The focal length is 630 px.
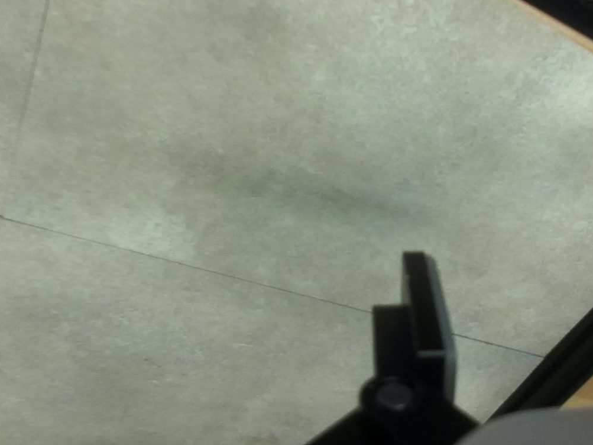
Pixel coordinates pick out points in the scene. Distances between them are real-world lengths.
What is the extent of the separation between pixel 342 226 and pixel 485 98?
0.086 m

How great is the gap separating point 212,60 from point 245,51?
13 millimetres

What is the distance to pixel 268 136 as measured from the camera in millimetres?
268

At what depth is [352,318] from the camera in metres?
0.336

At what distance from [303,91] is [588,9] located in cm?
11.7

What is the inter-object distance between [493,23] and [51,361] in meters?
0.265

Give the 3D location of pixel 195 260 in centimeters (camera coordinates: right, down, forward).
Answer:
(-4.6, 1.8, 30.4)

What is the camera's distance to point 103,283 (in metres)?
0.309

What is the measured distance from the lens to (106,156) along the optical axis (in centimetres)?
26.9

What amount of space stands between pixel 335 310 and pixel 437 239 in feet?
0.215

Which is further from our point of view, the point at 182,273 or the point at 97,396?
the point at 97,396

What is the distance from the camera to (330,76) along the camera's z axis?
25.4 cm

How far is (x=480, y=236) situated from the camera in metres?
0.309

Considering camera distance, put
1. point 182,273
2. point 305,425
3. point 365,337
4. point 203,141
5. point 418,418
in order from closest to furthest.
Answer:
point 418,418 → point 203,141 → point 182,273 → point 365,337 → point 305,425

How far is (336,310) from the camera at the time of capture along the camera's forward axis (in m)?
0.332

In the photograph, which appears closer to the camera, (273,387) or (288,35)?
(288,35)

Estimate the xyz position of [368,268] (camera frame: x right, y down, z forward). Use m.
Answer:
(0.036, 0.023, 0.316)

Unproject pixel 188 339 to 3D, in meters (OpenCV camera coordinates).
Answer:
(-0.055, 0.061, 0.336)

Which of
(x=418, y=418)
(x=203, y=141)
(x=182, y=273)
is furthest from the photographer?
(x=182, y=273)

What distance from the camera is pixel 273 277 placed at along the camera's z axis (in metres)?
0.315

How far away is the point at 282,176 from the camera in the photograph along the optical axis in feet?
0.920

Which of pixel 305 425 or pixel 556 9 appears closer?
pixel 556 9

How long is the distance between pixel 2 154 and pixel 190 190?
7.1 centimetres
